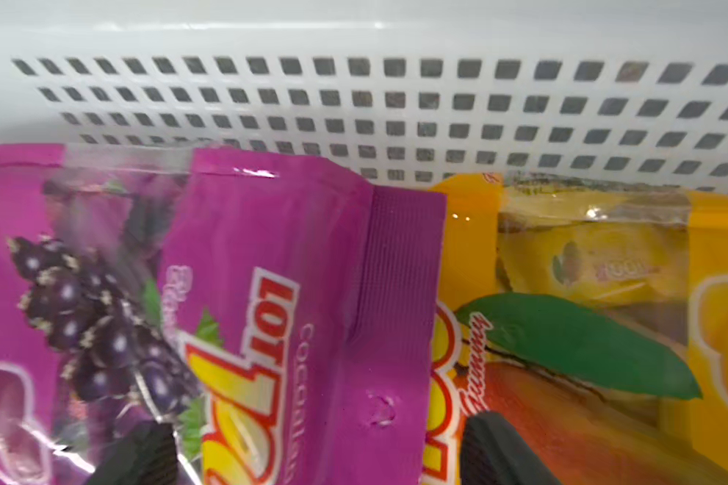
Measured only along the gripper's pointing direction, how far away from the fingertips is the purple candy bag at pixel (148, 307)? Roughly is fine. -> 2 inches along the approach axis.
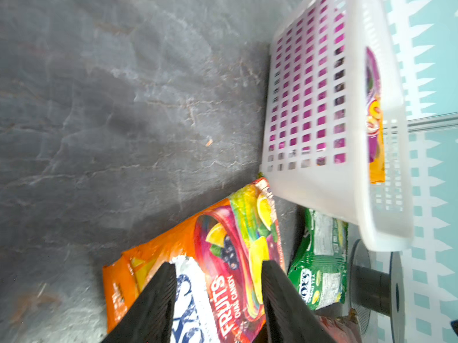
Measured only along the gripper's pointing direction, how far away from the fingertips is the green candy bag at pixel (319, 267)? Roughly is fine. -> 5 inches along the approach axis.
